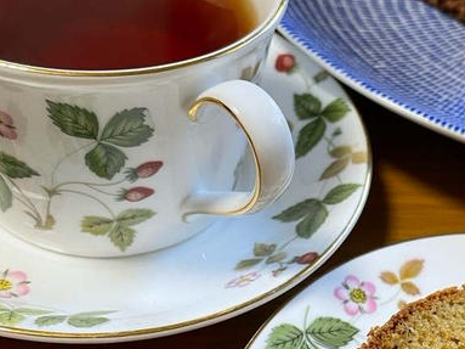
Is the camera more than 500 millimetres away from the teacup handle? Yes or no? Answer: No.
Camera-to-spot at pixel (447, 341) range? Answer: Depth: 338 millimetres.
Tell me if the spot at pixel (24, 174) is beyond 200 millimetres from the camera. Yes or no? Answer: Yes.
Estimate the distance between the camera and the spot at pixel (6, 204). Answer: About 345 millimetres from the camera.
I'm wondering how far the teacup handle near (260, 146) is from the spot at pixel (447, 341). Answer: I get 73 millimetres.
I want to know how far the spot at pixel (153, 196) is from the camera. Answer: Around 344 millimetres.
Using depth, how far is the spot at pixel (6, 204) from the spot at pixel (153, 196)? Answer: Estimated: 41 millimetres.
